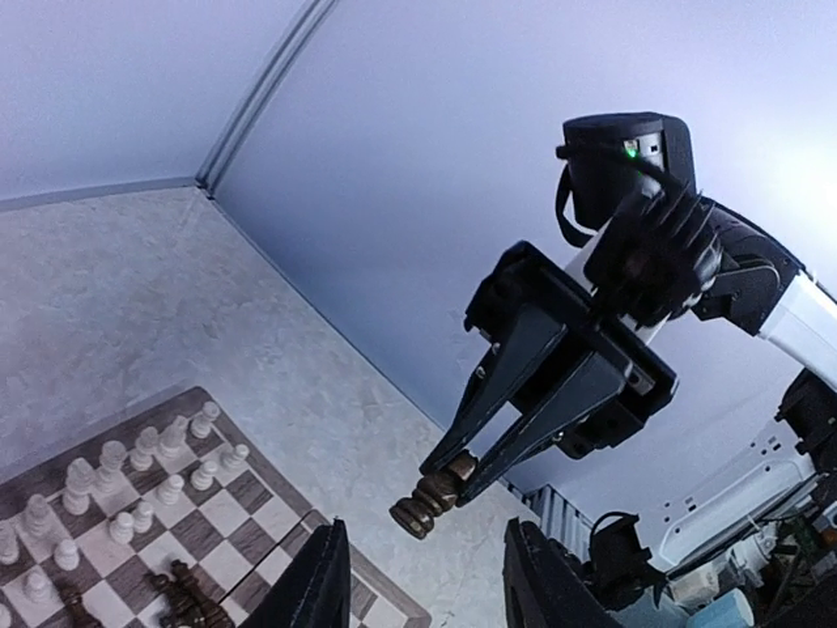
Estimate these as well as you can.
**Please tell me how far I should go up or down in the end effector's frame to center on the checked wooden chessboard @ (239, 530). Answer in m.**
down 0.183 m

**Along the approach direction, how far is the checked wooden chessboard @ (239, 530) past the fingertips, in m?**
0.134 m

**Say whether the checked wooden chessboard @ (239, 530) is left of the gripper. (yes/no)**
yes

